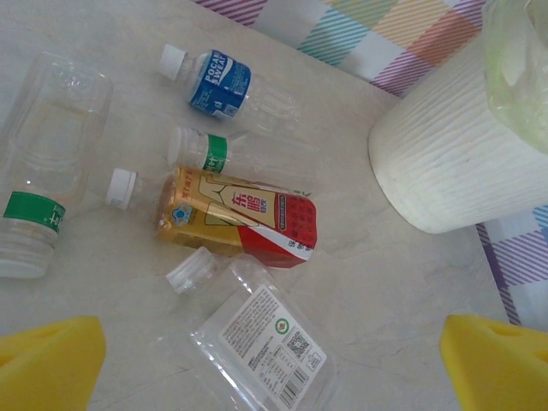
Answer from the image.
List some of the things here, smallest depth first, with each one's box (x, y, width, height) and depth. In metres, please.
clear plastic bottle: [167, 247, 170, 164], 0.258 m
clear plastic bottle: [0, 53, 113, 225], 0.280 m
clear plastic bottle: [158, 45, 140, 88], 0.337 m
clear plastic bottle: [167, 128, 155, 68], 0.350 m
white trash bin: [369, 34, 179, 199], 0.431 m
checkered cloth: [195, 0, 290, 96], 0.563 m
checkered cloth: [477, 206, 71, 125], 0.640 m

